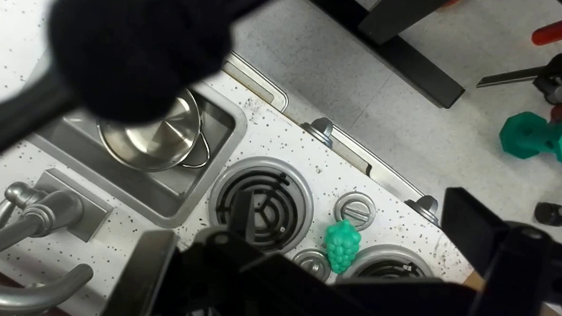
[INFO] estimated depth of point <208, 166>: 17.5 in
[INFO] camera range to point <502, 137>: 39.6 in
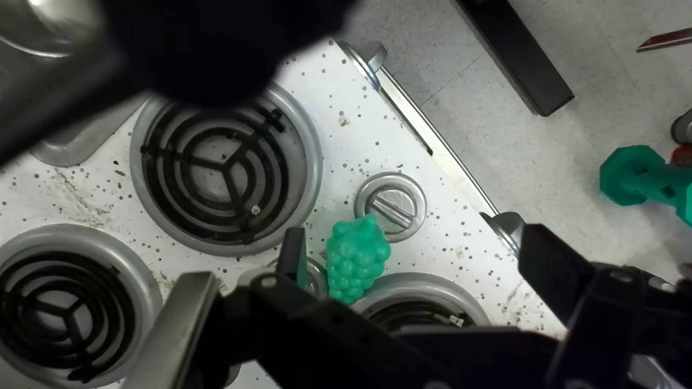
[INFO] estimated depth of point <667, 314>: 4.3 in
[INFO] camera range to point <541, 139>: 34.1 in
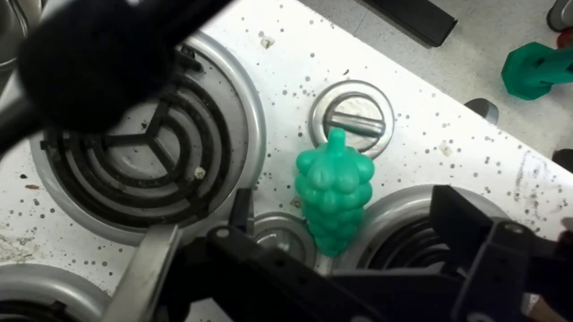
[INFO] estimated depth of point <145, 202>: 7.5 in
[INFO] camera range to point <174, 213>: 7.6 in
